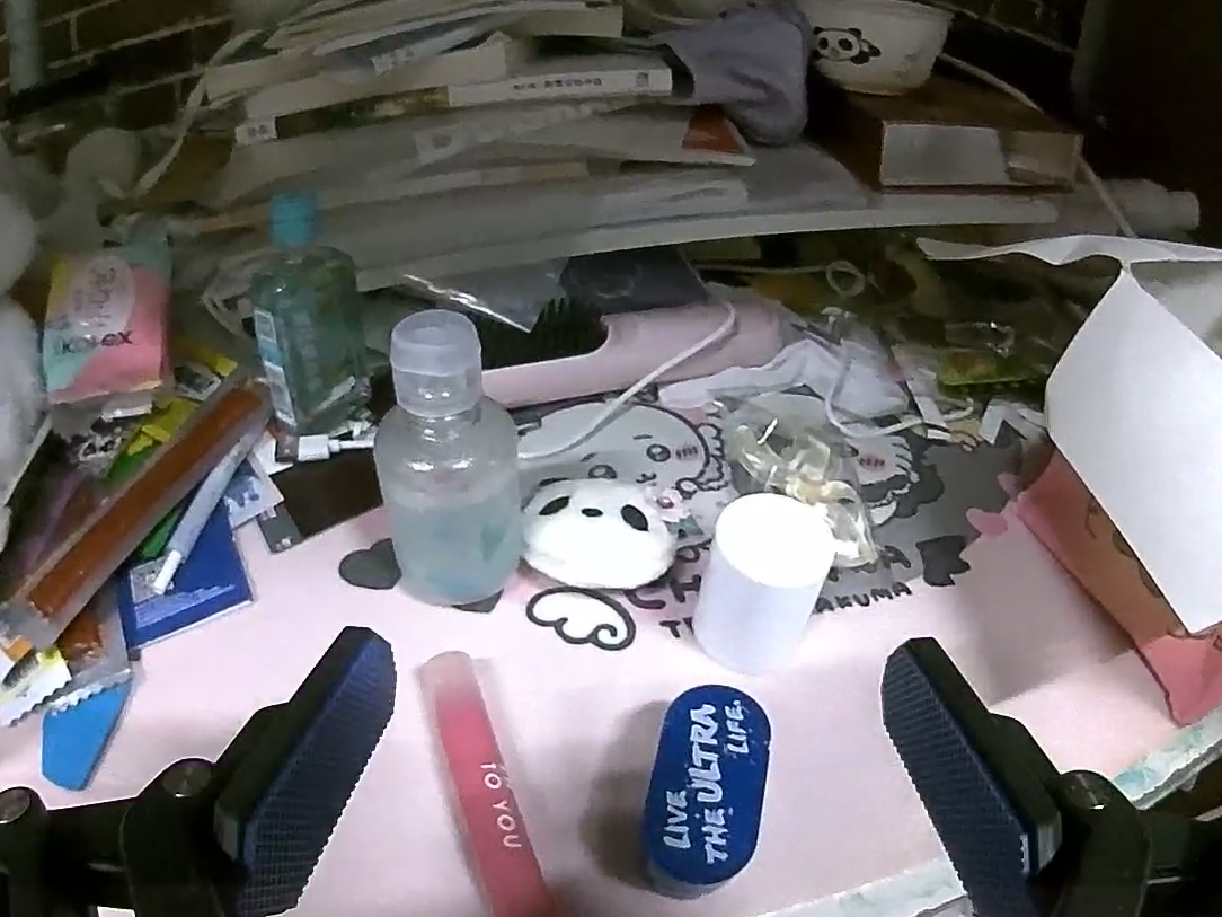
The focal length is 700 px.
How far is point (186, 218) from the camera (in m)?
0.332
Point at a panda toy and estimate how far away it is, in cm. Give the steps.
Pixel: (599, 532)
Edges: (600, 478), (600, 589)
Size in pixels = 589 - 478 = 111 px
Actual size ≈ 4.1 cm
Distance from the camera = focal length × actual size / size in pixels = 700 × 4.1 / 111 = 25.9 cm
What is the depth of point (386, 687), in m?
0.109
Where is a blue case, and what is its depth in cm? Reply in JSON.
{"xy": [706, 792], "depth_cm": 17.5}
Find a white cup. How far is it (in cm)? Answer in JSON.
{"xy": [762, 583], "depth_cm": 20.5}
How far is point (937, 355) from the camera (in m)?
0.396
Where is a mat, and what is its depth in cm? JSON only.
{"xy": [970, 641], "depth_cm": 25.0}
